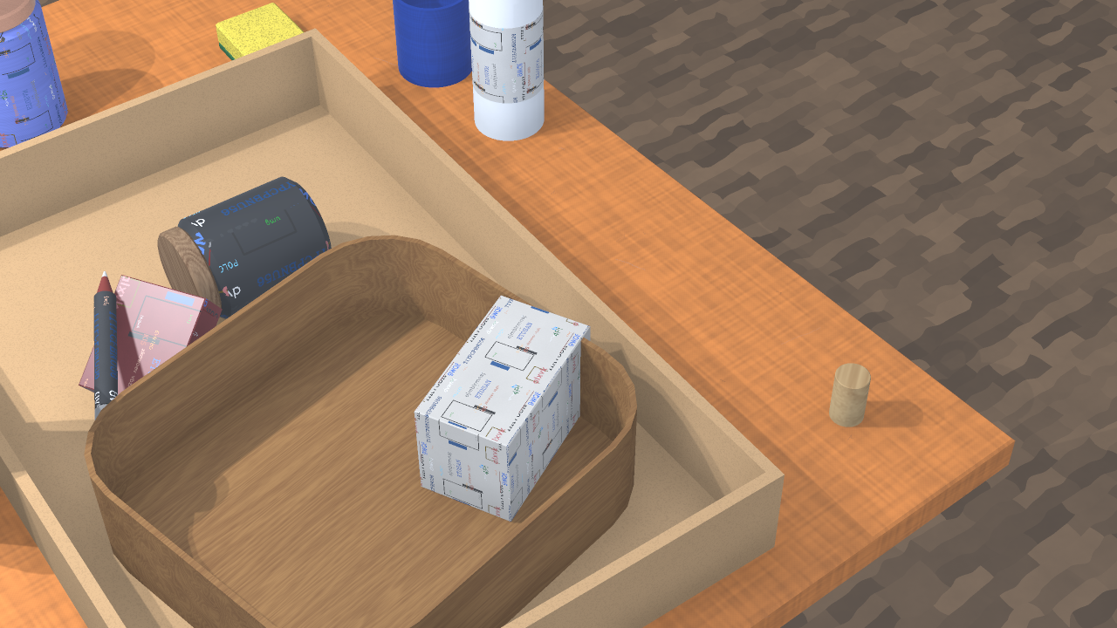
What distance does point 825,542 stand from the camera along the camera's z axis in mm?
1135

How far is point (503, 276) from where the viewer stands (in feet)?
4.252

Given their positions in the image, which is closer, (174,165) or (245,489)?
(245,489)

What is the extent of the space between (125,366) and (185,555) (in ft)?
0.715

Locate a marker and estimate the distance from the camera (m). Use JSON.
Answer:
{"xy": [105, 345], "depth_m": 1.173}

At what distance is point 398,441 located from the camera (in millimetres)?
1191

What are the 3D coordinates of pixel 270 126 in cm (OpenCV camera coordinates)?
(-24.6, -16.1, 144.9)

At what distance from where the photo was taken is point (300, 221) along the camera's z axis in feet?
4.115

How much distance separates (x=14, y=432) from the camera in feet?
3.946

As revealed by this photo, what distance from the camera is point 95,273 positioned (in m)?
1.319

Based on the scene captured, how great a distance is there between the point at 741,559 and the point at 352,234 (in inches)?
17.05

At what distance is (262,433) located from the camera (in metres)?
1.197

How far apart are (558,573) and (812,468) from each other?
199mm

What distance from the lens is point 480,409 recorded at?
1108 millimetres

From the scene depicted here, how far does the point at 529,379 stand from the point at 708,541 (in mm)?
161

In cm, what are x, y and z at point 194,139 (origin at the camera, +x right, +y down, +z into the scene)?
(-30.3, -14.5, 140.9)

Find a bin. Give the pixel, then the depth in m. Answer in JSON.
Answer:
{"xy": [334, 459], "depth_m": 1.180}

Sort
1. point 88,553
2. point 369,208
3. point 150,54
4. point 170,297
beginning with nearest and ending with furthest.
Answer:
point 88,553 → point 170,297 → point 369,208 → point 150,54

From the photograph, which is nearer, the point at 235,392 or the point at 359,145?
the point at 235,392
